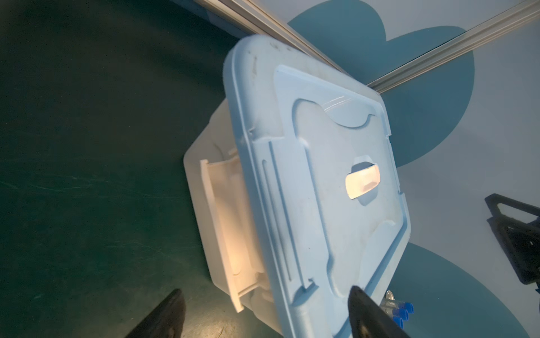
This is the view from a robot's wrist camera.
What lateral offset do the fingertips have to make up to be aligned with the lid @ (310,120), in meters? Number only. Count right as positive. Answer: 0.038
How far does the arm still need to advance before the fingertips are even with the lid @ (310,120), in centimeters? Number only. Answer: 9.9
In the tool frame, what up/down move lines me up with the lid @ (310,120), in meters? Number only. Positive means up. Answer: 0.062
